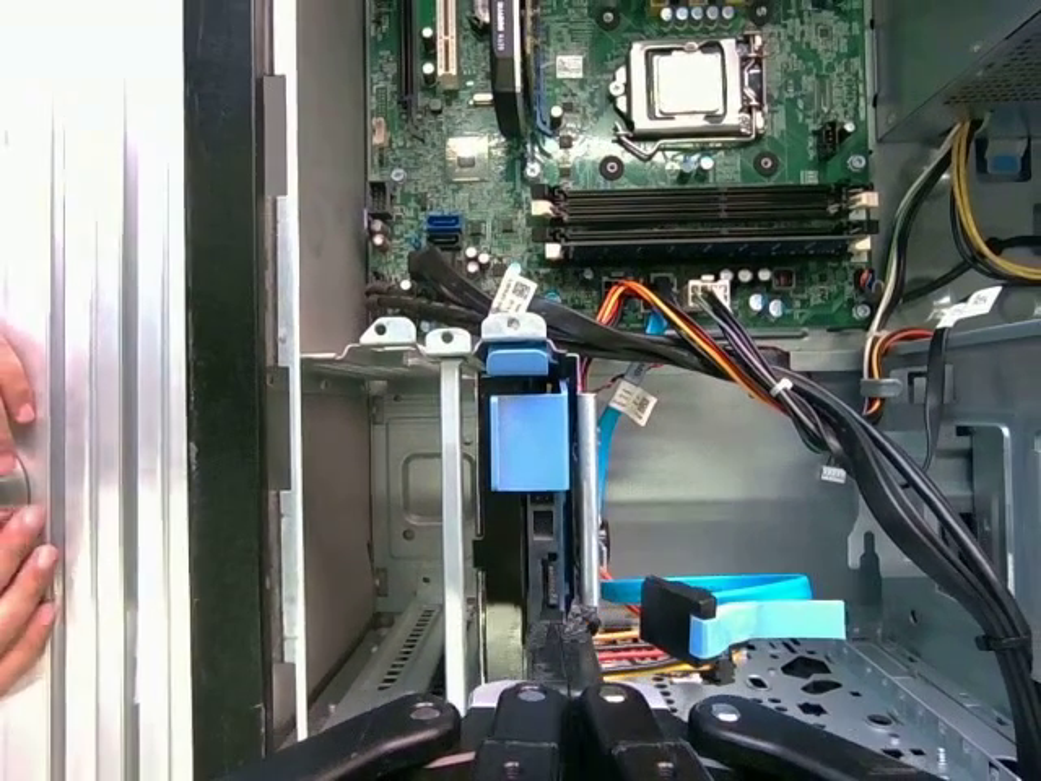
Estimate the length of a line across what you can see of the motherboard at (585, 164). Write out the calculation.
Physical size ≈ 24.3 cm
Opposite edges: (370, 164), (869, 164)
Size in the image = 869 - 370 = 499 px
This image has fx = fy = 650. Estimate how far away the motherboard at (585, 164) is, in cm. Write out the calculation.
Distance = focal length · physical size / size in the image = 650 · 24.3 / 499 = 31.7 cm
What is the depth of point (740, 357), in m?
0.260
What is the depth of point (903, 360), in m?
0.277
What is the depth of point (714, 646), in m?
0.124
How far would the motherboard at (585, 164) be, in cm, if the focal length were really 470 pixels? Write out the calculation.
Distance = focal length · physical size / size in the image = 470 · 24.3 / 499 = 22.9 cm
